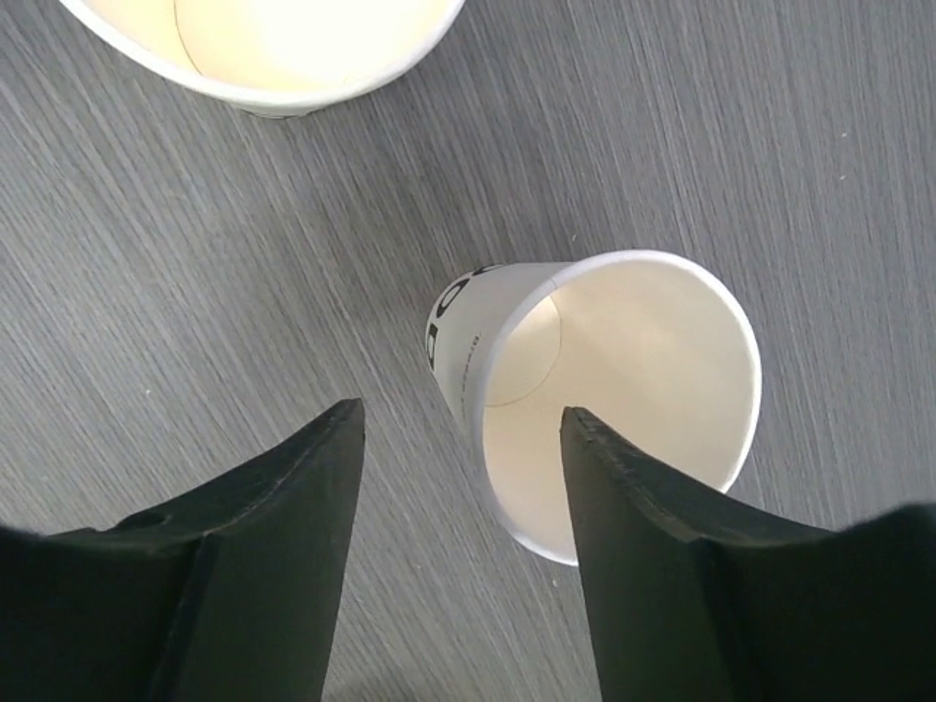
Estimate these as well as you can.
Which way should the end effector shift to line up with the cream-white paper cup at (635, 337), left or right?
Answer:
Going by the photo, right.
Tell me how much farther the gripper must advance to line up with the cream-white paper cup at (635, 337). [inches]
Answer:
2.1in or so.
